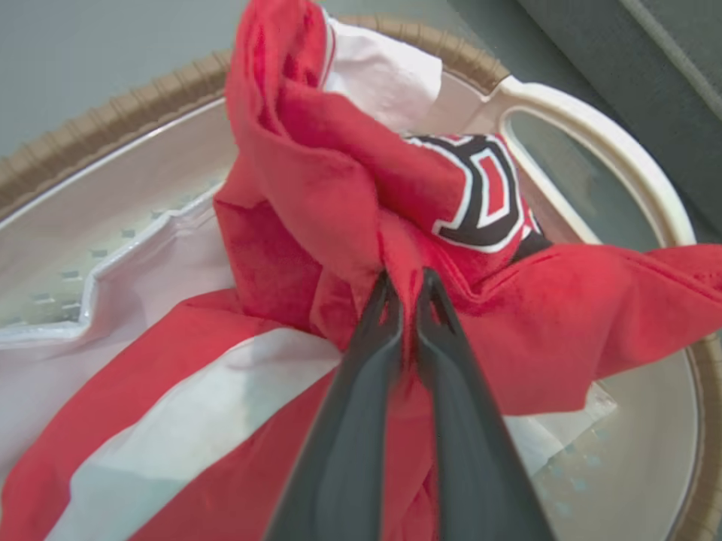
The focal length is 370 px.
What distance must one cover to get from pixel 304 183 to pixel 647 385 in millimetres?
167

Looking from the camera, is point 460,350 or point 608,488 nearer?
point 460,350

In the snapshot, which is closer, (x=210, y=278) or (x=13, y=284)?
(x=13, y=284)

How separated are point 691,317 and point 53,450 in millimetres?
222

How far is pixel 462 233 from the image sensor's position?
100mm

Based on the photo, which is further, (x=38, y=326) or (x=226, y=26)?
(x=226, y=26)

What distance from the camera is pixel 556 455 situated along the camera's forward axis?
0.180m

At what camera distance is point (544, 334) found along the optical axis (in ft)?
0.323

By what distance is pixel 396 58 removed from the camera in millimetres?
126

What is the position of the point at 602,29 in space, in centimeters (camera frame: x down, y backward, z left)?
(-16.4, -22.4, -16.3)

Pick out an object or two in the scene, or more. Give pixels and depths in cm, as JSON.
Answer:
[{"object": "clothing", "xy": [339, 173], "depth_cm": 8.9}, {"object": "basket", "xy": [67, 149], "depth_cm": 10.8}]

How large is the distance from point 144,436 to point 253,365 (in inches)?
1.67

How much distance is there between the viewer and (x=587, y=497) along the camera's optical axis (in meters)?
0.154

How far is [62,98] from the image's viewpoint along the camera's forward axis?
0.257 metres

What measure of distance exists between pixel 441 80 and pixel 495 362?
4.27 inches

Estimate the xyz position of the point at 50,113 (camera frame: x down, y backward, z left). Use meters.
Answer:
(-0.106, -0.254, 0.208)

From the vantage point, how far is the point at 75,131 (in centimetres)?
10.7

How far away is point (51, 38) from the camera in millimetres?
262
